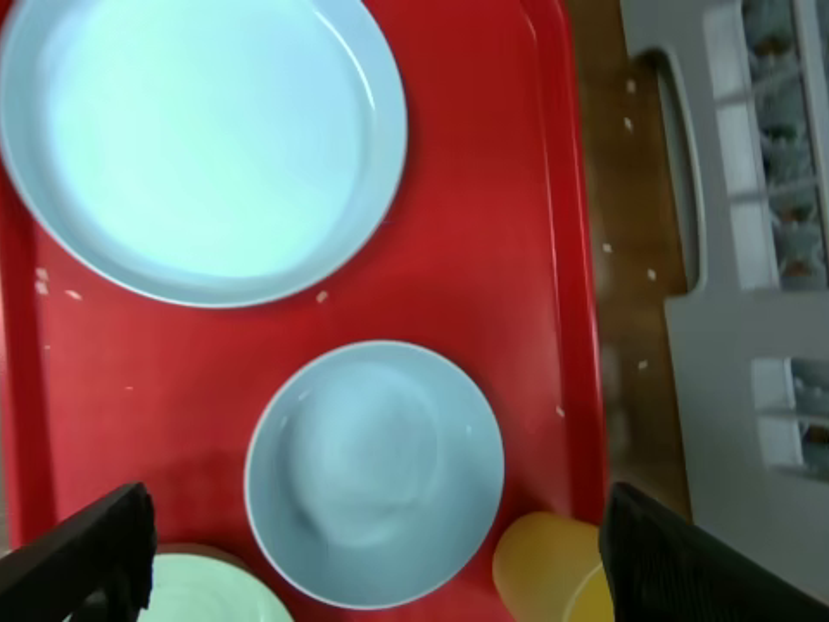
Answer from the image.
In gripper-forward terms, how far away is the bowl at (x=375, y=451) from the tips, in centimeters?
16.1cm.

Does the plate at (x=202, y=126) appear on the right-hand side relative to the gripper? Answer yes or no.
No.

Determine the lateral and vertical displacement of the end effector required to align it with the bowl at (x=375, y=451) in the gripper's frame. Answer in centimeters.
0.3cm left and 12.2cm down.

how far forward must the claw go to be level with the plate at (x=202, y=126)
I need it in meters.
0.217m.

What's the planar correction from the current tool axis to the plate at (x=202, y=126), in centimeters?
8.9cm left and 3.3cm up.

